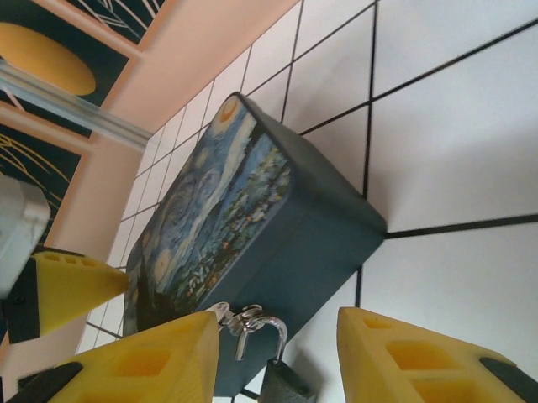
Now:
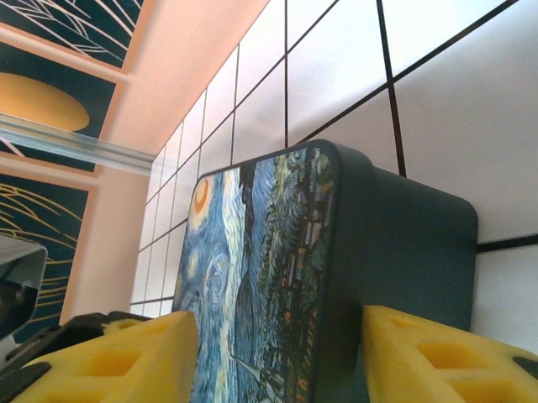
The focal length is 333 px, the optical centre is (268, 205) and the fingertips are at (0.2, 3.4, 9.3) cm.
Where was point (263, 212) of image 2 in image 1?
[248, 173]
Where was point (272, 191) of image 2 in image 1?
[259, 165]
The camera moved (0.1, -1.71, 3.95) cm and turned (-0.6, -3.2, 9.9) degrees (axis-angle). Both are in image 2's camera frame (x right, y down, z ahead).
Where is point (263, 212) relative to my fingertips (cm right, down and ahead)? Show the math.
Same point in image 1: (248, 173)
Lens distortion: small
Without the rotation = (248, 173) rotated by (0.6, 3.2, -9.9) degrees = (261, 172)
Shift in y = 172 − 212 = -40 px
Pixels from centre = 172 − 205 = -33 px
Depth = (focal length × move down − pixels from centre × move ahead) / shift = (333 × (-1.71) − (-33) × 3.95) / (-40) = (-569.43 − (-130.35)) / (-40) = -439.08 / (-40) = 11.0 cm
Right of the camera = (x − centre x) × depth / focal length = (263 − 268) × 11.0 / 333 = -0.2 cm
Down from the camera = (y − centre y) × depth / focal length = (212 − 205) × 11.0 / 333 = 0.2 cm
From the fingertips = (right, down, depth) − fingertips = (-0.2, 0.2, 11.0) − (0.2, 3.4, 9.3) = (-0.4, -3.2, 1.7) cm
Between the fingers? no
